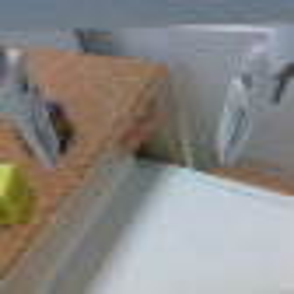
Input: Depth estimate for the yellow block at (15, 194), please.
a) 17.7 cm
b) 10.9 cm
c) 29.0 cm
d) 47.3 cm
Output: c
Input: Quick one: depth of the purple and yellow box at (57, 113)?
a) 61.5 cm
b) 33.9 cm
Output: b
